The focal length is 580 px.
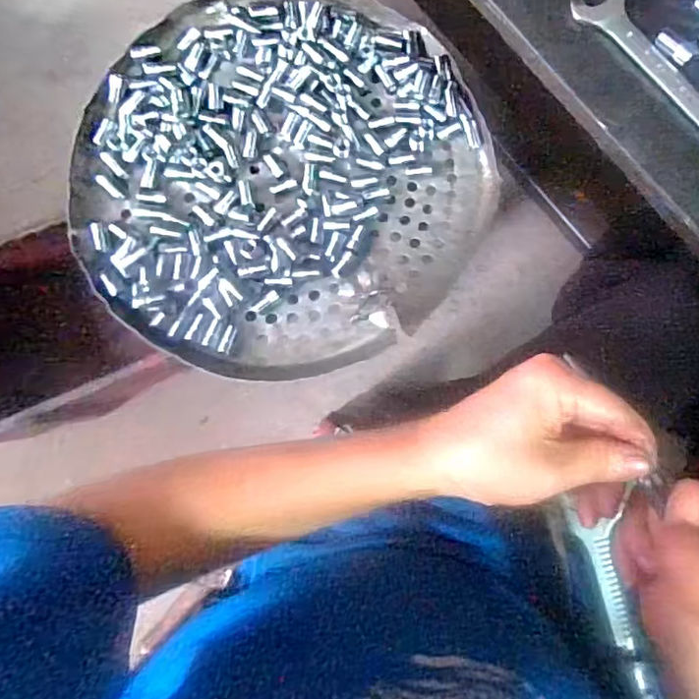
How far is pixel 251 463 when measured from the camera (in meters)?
0.313

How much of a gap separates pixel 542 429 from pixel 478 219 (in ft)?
1.083

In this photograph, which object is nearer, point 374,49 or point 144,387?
point 374,49

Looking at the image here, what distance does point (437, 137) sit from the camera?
55.4 centimetres

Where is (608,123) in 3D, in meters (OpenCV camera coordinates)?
(0.174, -0.153, 0.345)

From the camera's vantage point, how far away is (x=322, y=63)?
22.40 inches

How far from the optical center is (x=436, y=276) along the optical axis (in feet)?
1.794

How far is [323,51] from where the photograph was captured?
1.860ft

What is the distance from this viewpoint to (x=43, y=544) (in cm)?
28.1

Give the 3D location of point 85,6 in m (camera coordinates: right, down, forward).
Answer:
(-0.491, -0.669, 1.162)

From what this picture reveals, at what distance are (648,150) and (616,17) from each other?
9.4 cm

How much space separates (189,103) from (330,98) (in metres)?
0.137

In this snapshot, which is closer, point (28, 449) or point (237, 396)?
point (237, 396)

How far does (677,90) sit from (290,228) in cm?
36.7

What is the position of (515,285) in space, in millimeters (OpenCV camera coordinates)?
(280, -109, 917)

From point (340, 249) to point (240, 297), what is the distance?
0.102 m

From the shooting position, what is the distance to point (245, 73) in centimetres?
59.2

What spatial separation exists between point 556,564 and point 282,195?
411mm

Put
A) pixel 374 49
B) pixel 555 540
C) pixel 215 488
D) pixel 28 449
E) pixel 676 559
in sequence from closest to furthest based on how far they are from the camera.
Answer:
1. pixel 676 559
2. pixel 215 488
3. pixel 555 540
4. pixel 374 49
5. pixel 28 449

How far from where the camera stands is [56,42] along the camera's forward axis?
1196mm

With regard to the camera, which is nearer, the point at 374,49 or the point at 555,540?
the point at 555,540

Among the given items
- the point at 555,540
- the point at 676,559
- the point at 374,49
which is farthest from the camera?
the point at 374,49

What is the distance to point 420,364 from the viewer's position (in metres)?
0.957
